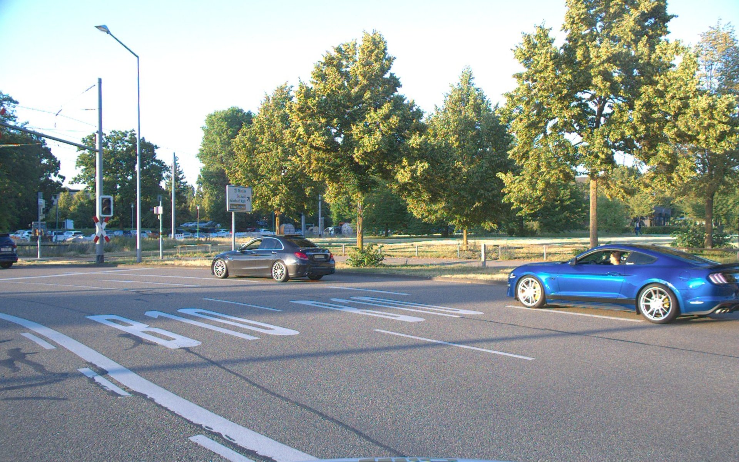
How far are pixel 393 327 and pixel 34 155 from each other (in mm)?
55139

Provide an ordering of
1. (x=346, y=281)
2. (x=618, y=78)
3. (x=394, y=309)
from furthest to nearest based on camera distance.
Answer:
(x=346, y=281) > (x=618, y=78) > (x=394, y=309)

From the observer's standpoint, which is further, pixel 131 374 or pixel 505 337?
pixel 505 337

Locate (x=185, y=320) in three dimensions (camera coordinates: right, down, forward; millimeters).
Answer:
(-3201, 1495, 10483)

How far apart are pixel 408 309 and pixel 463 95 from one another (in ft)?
71.9

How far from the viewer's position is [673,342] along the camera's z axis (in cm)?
895

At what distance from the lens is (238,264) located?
68.7 feet

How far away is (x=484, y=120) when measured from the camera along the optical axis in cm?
3064

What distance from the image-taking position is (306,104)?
2399 centimetres

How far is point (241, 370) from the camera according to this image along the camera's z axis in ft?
23.4

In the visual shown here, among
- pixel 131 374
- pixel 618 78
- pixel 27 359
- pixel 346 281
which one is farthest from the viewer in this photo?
pixel 346 281

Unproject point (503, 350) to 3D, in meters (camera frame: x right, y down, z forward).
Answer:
(1.67, 1.52, 8.09)

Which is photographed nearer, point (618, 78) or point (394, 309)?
point (394, 309)

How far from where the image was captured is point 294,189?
125 feet

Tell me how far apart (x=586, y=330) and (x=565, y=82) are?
30.4 feet

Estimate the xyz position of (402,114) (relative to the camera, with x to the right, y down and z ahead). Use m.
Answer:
(1.10, -4.42, 25.68)

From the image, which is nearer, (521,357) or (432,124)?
(521,357)

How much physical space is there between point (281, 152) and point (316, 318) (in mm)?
26109

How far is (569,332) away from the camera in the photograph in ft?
31.8

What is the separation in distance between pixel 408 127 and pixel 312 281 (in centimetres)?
957

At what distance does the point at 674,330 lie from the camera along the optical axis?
32.7 feet

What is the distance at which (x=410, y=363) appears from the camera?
716 cm

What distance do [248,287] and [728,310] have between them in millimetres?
11445
